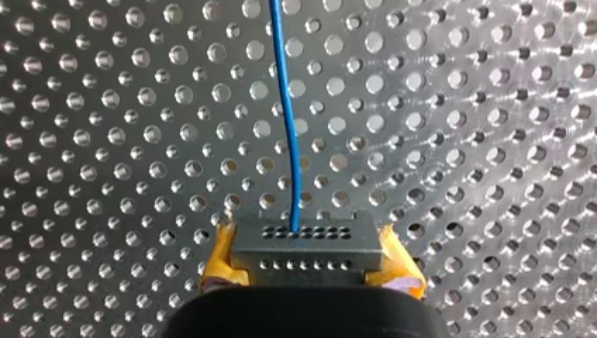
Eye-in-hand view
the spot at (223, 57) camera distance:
8.6 inches
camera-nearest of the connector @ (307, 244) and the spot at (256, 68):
The connector @ (307, 244)
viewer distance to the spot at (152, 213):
9.5 inches
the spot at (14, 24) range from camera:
8.7 inches
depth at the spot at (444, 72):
8.3 inches
